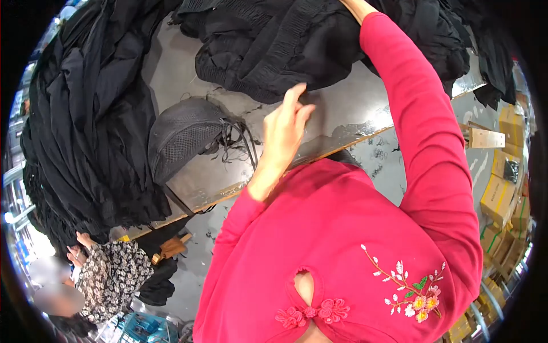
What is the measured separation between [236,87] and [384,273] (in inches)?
15.46

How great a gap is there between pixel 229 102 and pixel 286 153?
0.22 metres

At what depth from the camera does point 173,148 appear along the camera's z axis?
13.32 inches

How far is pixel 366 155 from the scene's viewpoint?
110.4 centimetres

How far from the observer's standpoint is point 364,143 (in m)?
1.08

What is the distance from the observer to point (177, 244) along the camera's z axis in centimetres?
120.2

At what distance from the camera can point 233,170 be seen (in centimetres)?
42.1

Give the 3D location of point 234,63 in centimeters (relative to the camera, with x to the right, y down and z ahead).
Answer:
(-7.4, -21.6, 28.2)

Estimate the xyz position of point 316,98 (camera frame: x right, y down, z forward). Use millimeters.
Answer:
(98, -176, 361)

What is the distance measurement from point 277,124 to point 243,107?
0.18 meters

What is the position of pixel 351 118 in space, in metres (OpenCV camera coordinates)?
(0.181, -0.133, 0.363)

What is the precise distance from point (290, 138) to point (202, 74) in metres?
0.26

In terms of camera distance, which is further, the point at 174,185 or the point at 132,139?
the point at 174,185

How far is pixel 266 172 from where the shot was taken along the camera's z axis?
0.890 ft

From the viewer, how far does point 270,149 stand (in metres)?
0.26

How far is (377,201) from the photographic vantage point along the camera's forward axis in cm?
20.0

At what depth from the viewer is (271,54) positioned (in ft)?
0.76

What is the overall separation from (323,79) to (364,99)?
0.507 feet

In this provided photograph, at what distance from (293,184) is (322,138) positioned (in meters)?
0.13

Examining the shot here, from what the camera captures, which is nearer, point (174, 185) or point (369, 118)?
point (369, 118)
